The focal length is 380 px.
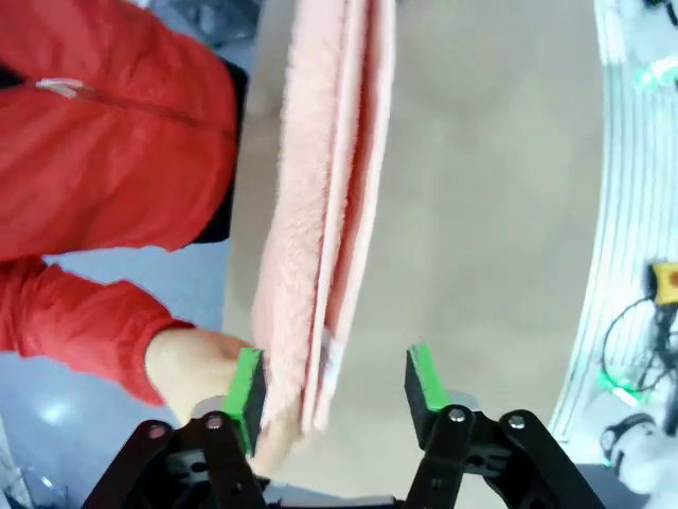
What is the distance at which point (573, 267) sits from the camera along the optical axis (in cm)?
53.2

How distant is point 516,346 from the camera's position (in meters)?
0.561

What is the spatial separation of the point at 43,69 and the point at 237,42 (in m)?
1.463

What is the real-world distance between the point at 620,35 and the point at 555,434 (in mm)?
897

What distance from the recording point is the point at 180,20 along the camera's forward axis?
1544 millimetres

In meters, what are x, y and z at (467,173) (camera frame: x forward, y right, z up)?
(0.552, 0.196, 0.132)

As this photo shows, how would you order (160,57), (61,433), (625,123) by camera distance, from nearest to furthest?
(160,57) → (625,123) → (61,433)

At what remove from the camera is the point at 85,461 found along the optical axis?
6.369ft

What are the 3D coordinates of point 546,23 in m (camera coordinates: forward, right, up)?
(0.495, 0.351, 0.400)

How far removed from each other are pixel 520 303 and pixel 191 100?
579mm

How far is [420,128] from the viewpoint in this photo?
0.559 metres

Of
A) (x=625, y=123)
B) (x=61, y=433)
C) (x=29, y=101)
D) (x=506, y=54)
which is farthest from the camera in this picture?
(x=61, y=433)

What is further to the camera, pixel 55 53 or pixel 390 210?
pixel 390 210

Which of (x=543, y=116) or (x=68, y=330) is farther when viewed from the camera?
(x=543, y=116)

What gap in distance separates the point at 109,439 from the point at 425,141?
7.744 ft

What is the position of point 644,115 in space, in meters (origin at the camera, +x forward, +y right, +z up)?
(0.589, 0.652, 0.310)

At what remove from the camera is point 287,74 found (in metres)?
0.590

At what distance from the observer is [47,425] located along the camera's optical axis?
6.549ft

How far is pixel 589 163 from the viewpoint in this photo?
0.509 metres

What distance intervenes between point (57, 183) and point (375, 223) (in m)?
0.440

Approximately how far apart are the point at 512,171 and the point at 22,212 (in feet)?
2.106

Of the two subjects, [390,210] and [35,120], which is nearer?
[35,120]

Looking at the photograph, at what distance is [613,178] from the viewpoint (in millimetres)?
623
